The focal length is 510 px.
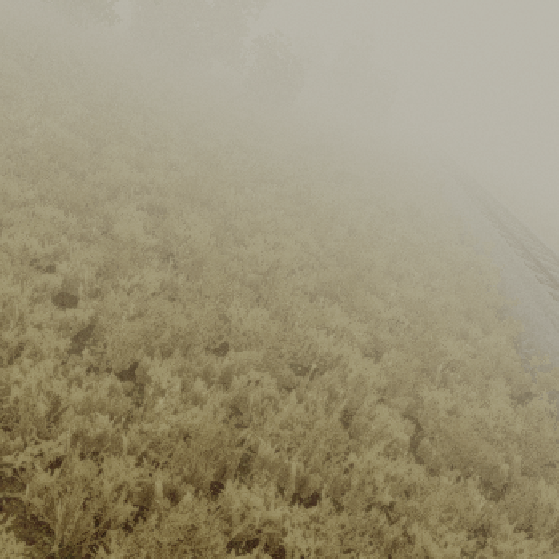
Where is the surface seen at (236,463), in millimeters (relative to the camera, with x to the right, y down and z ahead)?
(-333, 1573, 4621)

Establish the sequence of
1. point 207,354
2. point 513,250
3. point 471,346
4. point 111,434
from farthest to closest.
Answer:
point 513,250, point 471,346, point 207,354, point 111,434

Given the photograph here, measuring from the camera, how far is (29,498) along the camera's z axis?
149 inches

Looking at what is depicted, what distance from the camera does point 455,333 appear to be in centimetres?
932

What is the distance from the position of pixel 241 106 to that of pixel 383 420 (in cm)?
2030

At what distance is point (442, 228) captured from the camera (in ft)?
50.8

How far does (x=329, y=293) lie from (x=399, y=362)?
231 cm

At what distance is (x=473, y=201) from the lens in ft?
77.3

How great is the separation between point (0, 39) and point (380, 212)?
38.3ft

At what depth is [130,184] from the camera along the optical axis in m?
9.84

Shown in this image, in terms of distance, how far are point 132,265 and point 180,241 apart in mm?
1235

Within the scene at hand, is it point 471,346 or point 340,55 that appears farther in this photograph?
point 340,55

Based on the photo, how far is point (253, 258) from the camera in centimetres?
913

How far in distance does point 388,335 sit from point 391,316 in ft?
3.35

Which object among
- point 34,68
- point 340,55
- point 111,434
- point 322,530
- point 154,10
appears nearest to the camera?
point 322,530

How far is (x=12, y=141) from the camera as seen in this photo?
9.96 meters

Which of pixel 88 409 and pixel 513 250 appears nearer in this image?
pixel 88 409

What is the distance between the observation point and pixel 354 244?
10232 millimetres

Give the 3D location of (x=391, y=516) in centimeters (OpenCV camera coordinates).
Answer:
(109, 224, 487)

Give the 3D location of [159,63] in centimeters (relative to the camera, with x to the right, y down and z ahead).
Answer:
(-618, -1155, 2797)

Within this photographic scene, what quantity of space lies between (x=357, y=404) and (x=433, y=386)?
138 centimetres

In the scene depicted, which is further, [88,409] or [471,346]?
[471,346]
